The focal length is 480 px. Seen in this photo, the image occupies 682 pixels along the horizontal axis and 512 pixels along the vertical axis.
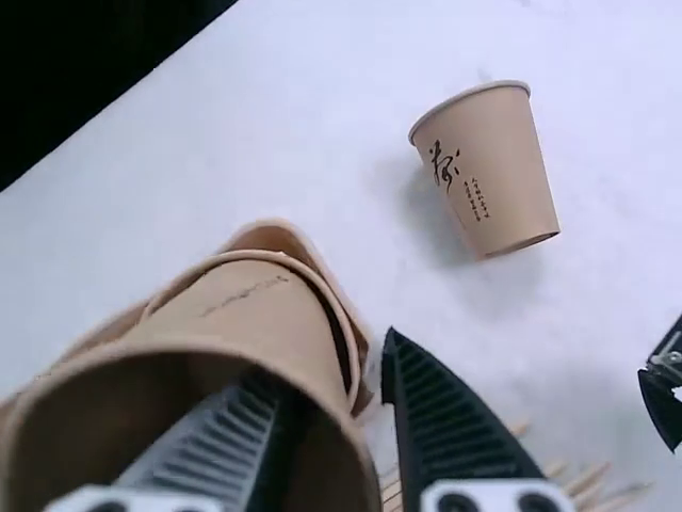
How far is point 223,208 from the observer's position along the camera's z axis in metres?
0.337

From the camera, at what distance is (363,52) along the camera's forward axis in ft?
1.115

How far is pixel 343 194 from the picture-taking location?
0.325 m

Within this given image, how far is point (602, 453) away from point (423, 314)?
12.9cm

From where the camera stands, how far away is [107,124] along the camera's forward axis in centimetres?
35.3

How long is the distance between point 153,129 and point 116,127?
1.10 inches

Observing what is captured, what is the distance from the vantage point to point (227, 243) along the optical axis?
0.325 metres

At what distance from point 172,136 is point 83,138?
0.066m

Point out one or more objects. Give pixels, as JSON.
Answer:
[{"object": "held tan paper cup", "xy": [246, 314]}]

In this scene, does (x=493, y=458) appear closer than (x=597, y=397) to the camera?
Yes

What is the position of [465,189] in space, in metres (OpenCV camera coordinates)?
(0.072, -0.034, 0.259)

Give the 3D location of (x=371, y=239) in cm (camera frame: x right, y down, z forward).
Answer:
(2.7, -0.8, 31.6)

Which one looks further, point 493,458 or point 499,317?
point 499,317

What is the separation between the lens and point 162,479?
0.081 meters

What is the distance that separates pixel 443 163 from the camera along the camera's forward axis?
265 millimetres

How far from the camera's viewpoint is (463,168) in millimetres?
257

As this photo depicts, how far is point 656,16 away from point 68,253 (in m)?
0.433

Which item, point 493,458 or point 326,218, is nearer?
point 493,458
